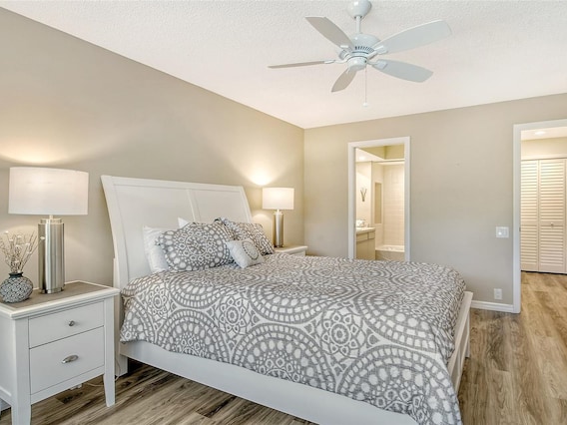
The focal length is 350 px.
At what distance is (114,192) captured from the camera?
278cm

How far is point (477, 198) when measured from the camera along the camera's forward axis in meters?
4.28

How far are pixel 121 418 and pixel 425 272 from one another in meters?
2.21

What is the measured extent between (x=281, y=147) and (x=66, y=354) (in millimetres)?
3600

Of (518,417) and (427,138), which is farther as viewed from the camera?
(427,138)

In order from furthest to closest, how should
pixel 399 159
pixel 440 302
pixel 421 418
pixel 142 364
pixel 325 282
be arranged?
pixel 399 159 → pixel 142 364 → pixel 325 282 → pixel 440 302 → pixel 421 418

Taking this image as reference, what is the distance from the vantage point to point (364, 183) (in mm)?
6811

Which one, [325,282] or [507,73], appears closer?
[325,282]

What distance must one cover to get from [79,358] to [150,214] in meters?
1.23

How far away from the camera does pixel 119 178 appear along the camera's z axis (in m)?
2.85

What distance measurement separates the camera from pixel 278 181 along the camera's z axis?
4915mm

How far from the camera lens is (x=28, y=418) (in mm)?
1865

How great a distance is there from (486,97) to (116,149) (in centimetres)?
387

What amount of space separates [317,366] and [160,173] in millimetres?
2278

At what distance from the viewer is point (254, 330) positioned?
197 cm

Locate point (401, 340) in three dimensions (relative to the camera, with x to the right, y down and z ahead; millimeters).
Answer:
(532, 576, 1587)

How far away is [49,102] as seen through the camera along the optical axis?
2.48 meters

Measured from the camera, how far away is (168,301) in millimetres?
2308

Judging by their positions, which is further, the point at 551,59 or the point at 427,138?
the point at 427,138

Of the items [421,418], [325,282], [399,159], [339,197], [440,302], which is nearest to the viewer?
[421,418]

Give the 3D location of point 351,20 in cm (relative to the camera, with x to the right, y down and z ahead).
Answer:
(45, -128, 235)

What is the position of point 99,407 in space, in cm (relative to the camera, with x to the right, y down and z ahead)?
(-115, 121, 222)

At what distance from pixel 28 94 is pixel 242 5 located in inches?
60.2
